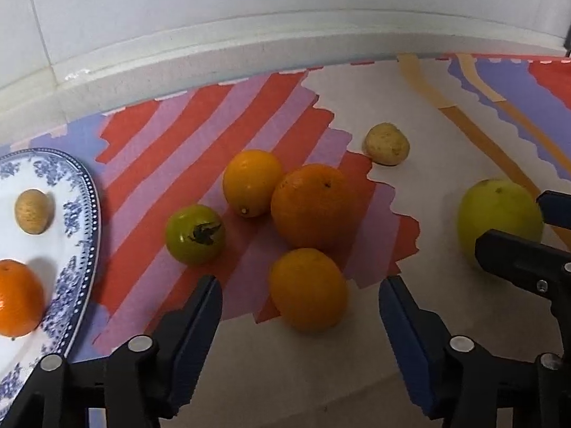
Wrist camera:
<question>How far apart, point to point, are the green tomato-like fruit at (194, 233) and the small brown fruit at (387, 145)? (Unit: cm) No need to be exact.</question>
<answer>13 cm.</answer>
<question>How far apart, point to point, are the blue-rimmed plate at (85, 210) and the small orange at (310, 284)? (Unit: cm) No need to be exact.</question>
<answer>14 cm.</answer>
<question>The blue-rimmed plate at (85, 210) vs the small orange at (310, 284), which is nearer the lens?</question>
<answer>The small orange.</answer>
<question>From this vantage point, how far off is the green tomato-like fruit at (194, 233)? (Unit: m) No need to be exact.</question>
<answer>0.14 m.</answer>
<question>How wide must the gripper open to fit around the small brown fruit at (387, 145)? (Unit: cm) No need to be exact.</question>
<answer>3 cm.</answer>
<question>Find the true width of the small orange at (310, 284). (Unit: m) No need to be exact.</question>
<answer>0.03 m.</answer>
